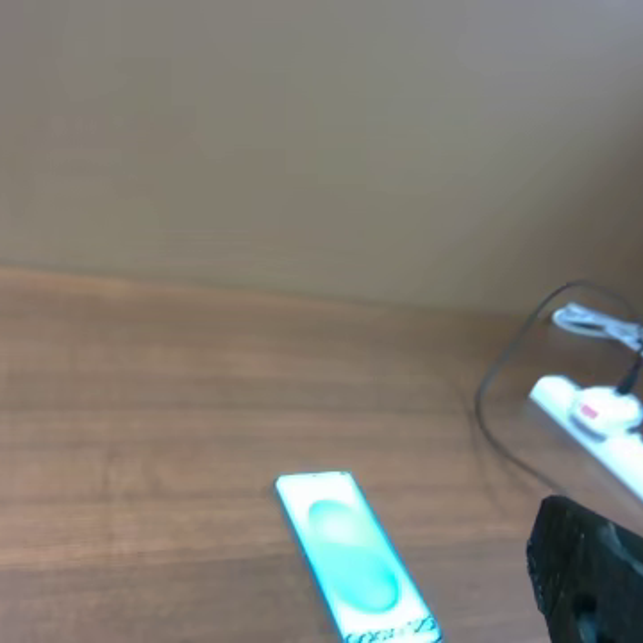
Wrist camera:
Input: am i left of the phone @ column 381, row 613
Output: yes
Input: How far do you have to raise or lower the gripper, in its own frame, to point straight at the phone?
Output: down: 258 millimetres
Input: What's the along-axis gap between the gripper tips and the phone?
Output: around 179 millimetres
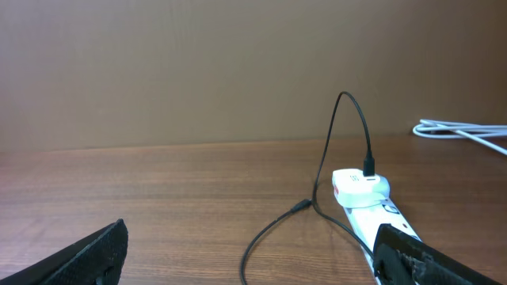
Input: am i left of the white adaptor @ column 361, row 192
Output: yes
Input: What's the along-axis gap between the gripper tips and the white adaptor @ column 361, row 192?
Output: around 204 millimetres
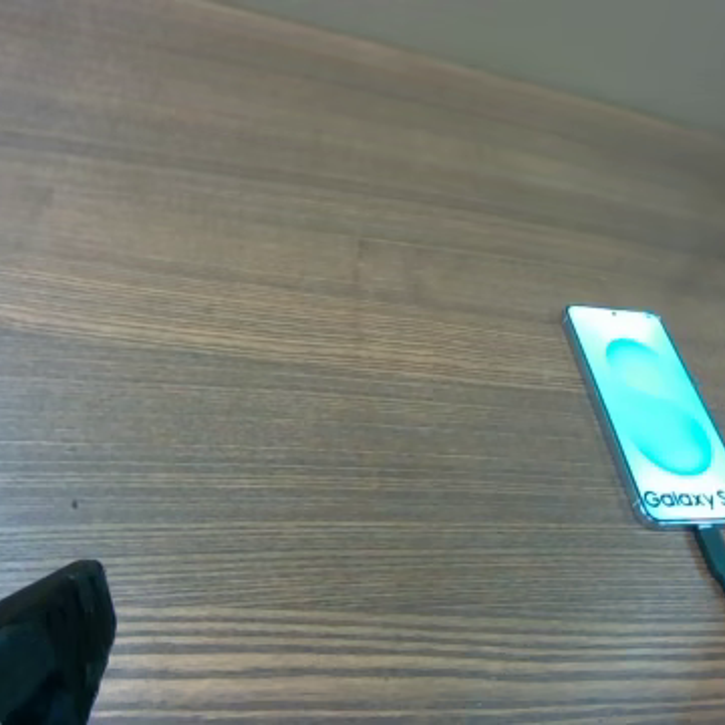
Input: am i left of the phone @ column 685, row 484
Output: yes
Input: What's the along-axis gap between the gripper tips and the phone?
Output: around 198 millimetres
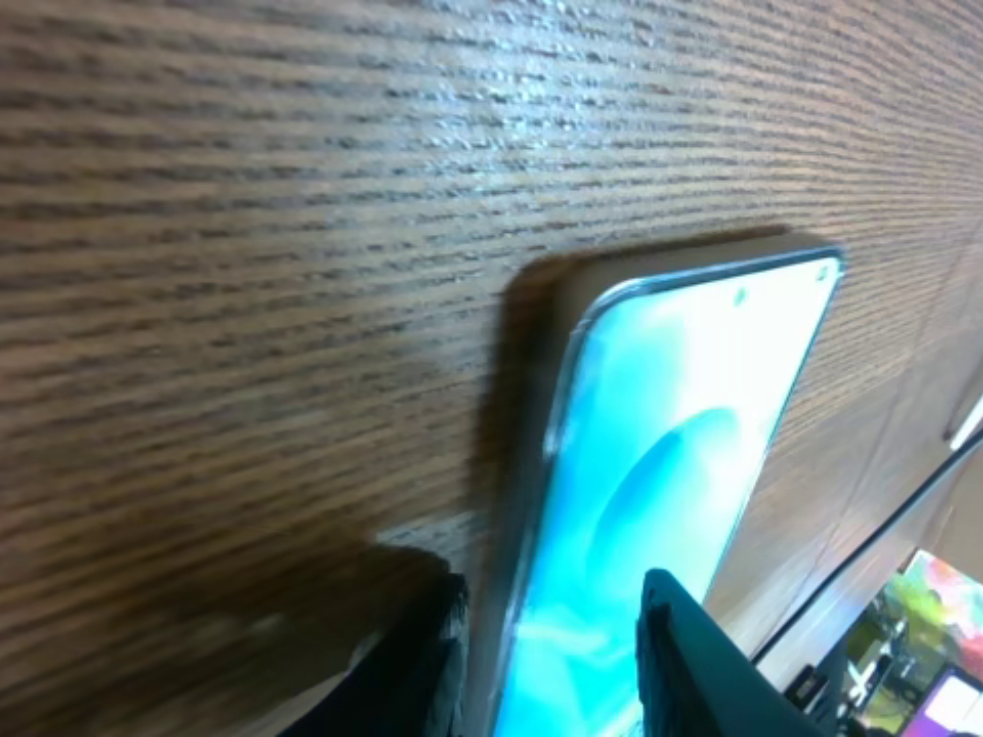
Input: am i left of the phone
Output: yes
Input: What's the along-axis gap between the gripper tips and the phone?
Output: around 15 millimetres
